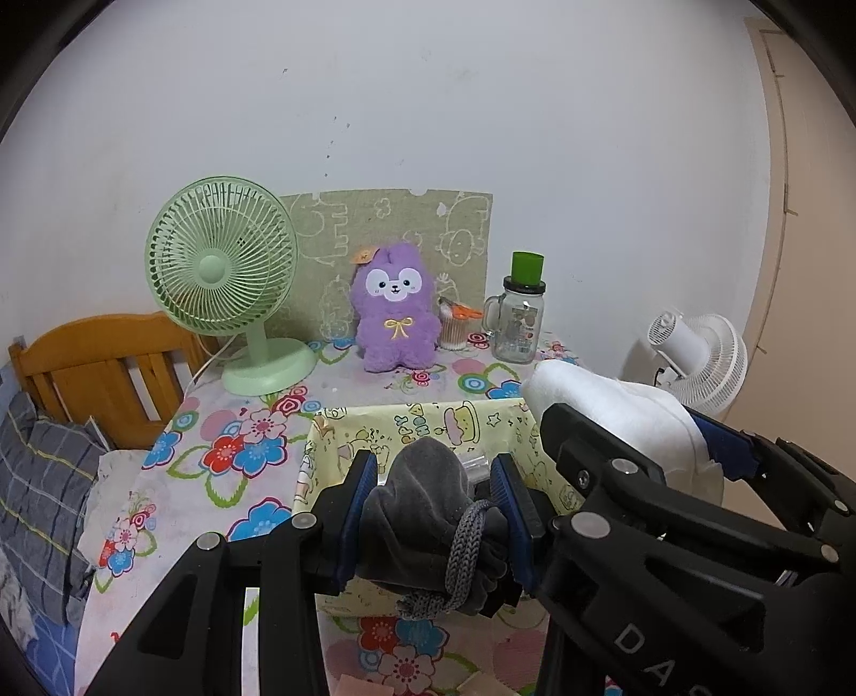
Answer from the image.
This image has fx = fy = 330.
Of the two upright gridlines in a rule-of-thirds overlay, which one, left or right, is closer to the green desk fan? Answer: Left
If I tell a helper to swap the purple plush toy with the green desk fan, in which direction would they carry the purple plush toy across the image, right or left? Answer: Left
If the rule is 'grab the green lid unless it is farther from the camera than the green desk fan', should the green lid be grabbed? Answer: No
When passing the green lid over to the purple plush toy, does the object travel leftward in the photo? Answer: Yes
